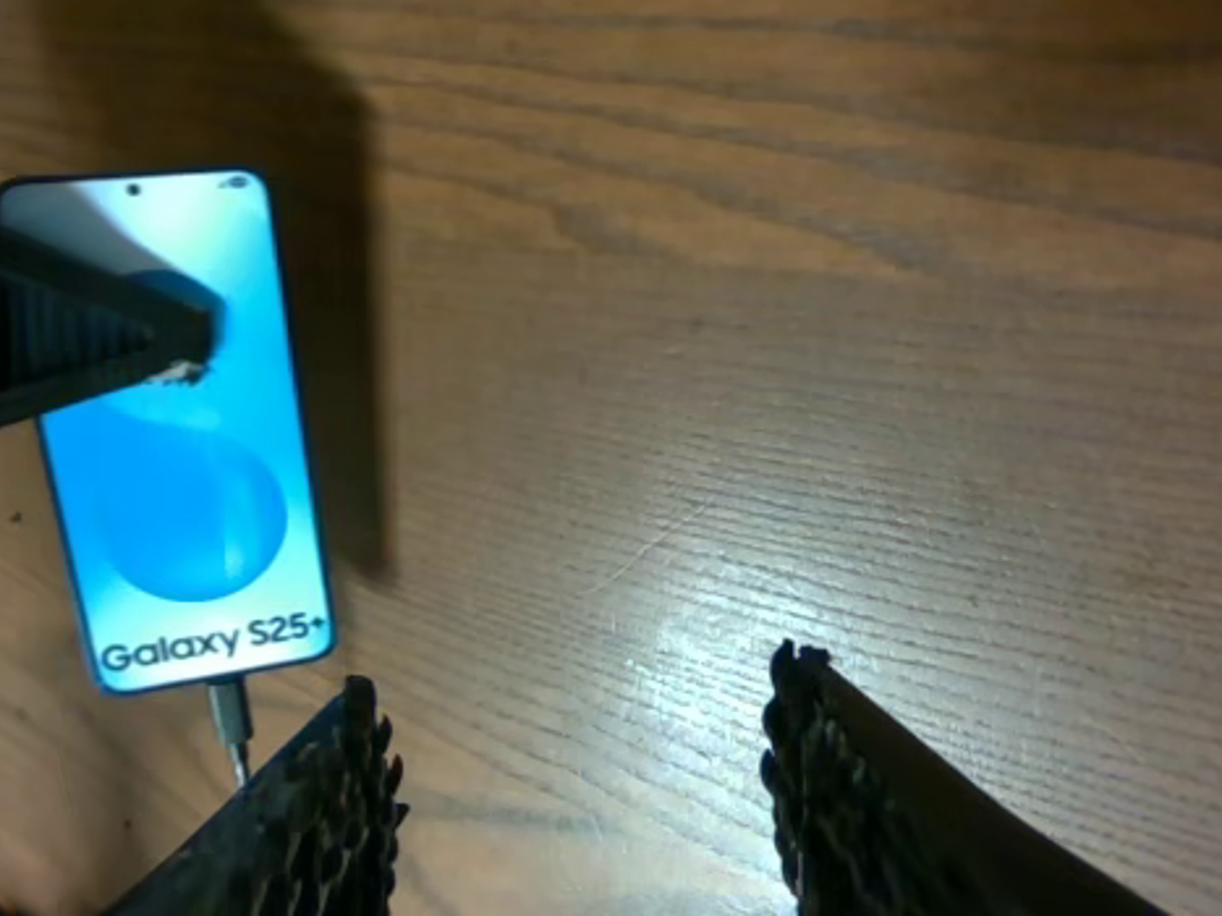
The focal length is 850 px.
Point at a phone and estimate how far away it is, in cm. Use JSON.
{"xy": [179, 456], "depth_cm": 25.3}
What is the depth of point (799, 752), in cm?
8.1
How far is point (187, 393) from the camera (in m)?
0.248
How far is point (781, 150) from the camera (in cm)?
21.8
